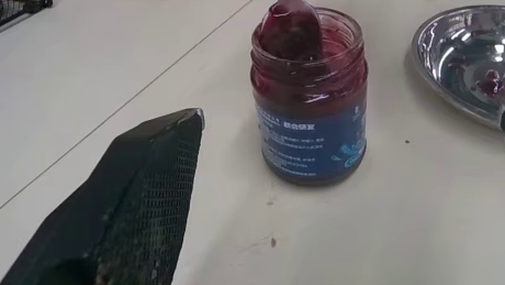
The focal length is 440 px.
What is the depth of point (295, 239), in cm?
20.8
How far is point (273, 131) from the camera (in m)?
0.216
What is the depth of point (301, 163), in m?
0.220
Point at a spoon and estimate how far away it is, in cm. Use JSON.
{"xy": [289, 33], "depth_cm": 19.8}
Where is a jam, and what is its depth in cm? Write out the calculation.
Position in the image: (311, 101)
Opposite edges: (257, 106), (365, 89)
Apparent size = √((365 - 257)² + (106 - 89)²) = 109 px
Real size ≈ 5.3 cm
Depth = focal length × real size / apparent size = 440 × 5.3 / 109 = 21.4 cm
